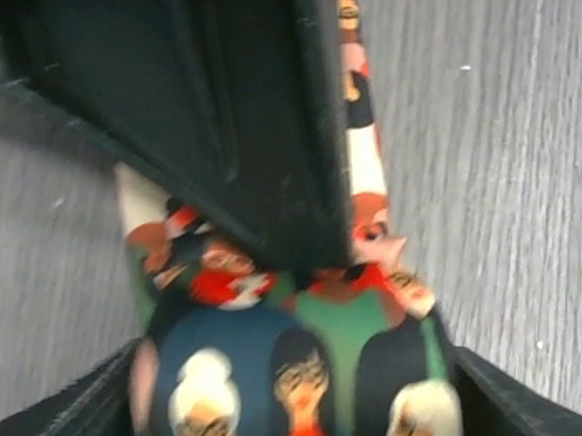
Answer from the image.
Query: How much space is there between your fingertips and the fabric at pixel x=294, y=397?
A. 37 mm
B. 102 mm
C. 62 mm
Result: A.
